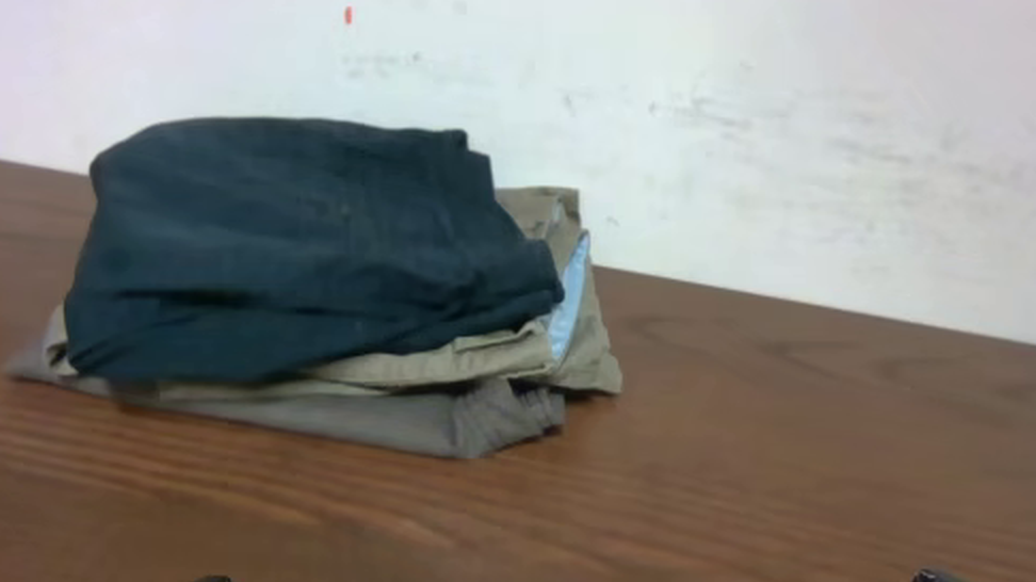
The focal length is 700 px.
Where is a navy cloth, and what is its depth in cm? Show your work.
Location: (305, 244)
Edge pixels: (82, 250), (548, 250)
Apparent size = 548 − 82 = 466 px
Real size ≈ 24.3 cm
Distance from the camera = focal length × real size / apparent size = 700 × 24.3 / 466 = 36.5 cm
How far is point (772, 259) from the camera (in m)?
0.606
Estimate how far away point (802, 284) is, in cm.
61.7
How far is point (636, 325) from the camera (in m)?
0.535
